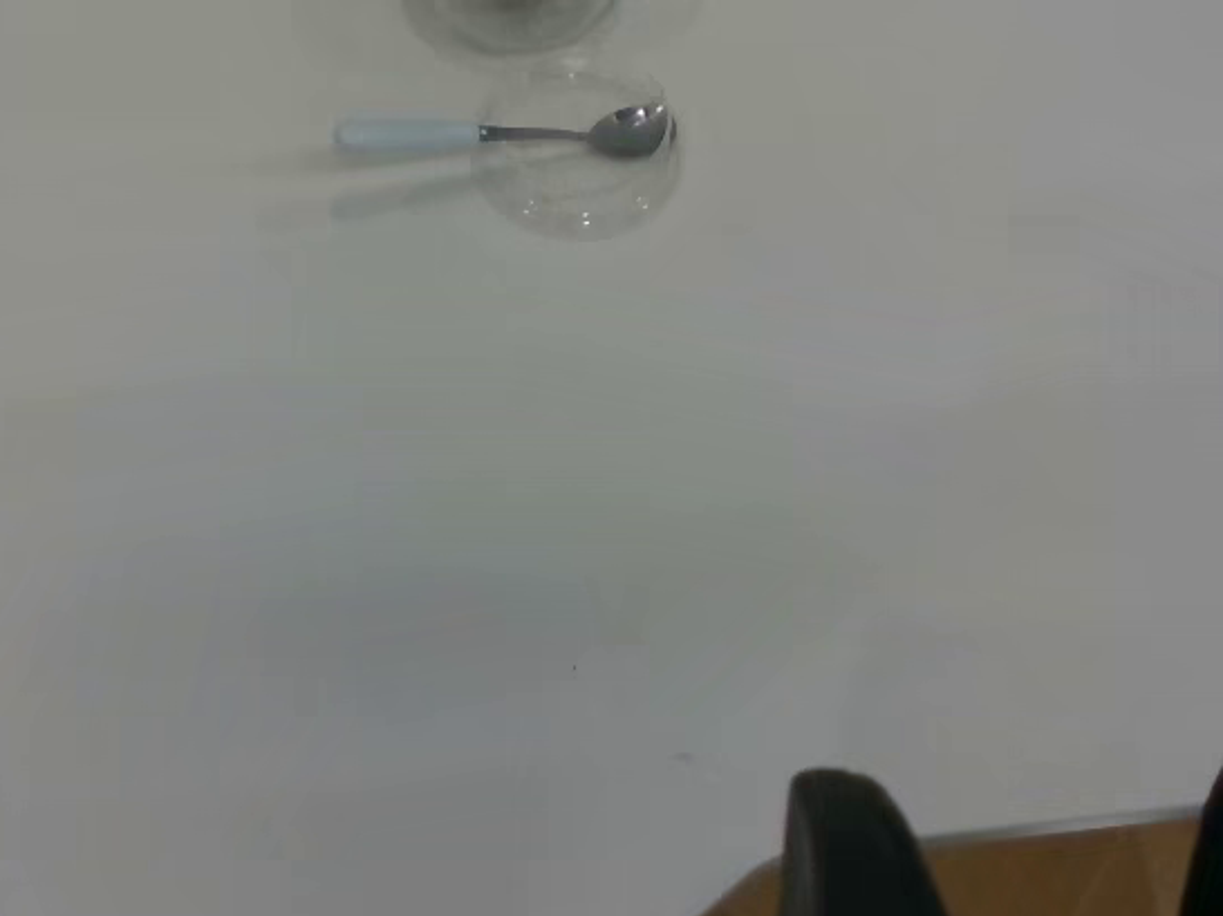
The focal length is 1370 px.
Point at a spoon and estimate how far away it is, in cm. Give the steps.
Position in the image: (632, 133)
Opposite edges: (339, 146), (668, 129)
Size in the image = sqrt((668 - 339)^2 + (146 - 129)^2) = 329 px
True size: about 14.0 cm
Depth = focal length * true size / size in the image = 1370 * 14.0 / 329 = 58.3 cm
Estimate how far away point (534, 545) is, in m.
0.511
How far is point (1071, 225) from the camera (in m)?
0.576
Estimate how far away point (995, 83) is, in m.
0.605
